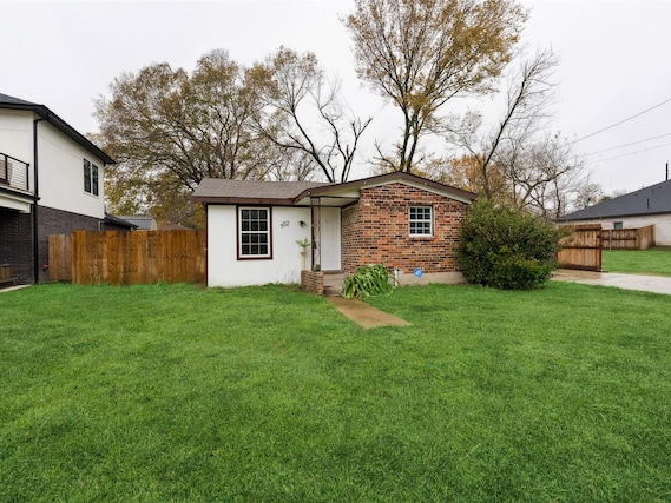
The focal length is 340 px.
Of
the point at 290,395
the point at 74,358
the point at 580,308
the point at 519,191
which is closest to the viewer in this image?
the point at 290,395

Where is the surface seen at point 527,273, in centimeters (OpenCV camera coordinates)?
(521, 61, 952)

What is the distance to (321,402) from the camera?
307cm

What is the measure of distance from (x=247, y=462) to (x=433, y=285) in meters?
8.62

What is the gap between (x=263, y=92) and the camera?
22800 mm

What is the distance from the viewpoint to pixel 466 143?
2285 cm

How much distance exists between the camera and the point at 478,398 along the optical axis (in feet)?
10.3

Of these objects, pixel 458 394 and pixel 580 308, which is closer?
pixel 458 394

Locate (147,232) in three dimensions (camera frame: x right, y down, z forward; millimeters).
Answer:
(-6098, -612, 10982)

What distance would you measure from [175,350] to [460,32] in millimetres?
20726

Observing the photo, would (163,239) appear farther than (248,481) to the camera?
Yes

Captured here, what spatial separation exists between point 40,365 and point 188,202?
73.9 ft

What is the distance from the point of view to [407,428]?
2.66 m

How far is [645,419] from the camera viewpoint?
2.84 metres

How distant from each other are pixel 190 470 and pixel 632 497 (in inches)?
103

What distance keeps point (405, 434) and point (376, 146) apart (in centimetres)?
2330

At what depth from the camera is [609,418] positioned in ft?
9.35

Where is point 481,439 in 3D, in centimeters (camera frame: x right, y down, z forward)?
(105, 136, 252)

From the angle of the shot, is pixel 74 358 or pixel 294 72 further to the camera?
pixel 294 72

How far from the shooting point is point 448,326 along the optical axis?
5609 mm

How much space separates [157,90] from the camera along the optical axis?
856 inches

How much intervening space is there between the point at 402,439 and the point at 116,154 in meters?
25.0

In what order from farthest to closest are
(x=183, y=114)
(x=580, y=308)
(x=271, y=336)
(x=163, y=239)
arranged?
1. (x=183, y=114)
2. (x=163, y=239)
3. (x=580, y=308)
4. (x=271, y=336)
